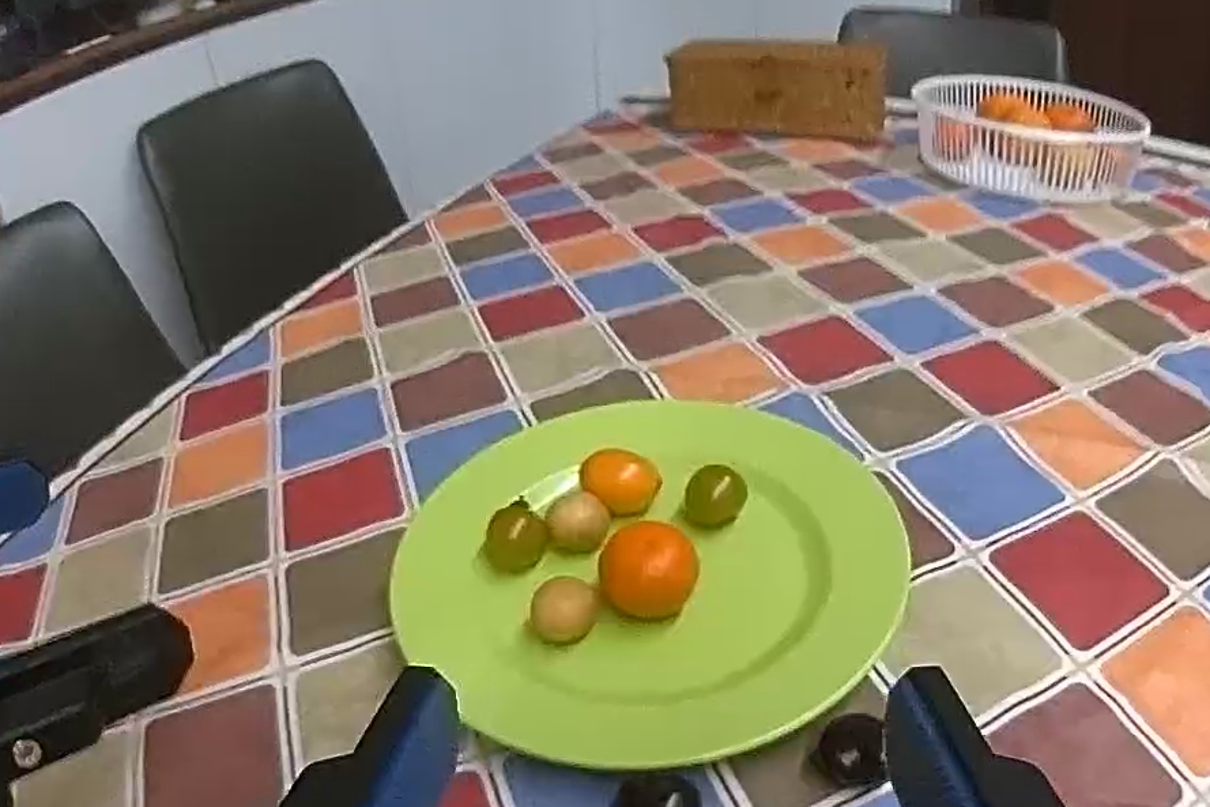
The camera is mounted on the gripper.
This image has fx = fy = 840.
Input: The green plate at (798, 599) width?
(A) 15 inches (B) 8 inches
Output: (B) 8 inches
Input: Can you measure the wicker box at (791, 90) to the white basket at (995, 157)?
(A) 10 inches (B) 20 inches
Output: (A) 10 inches
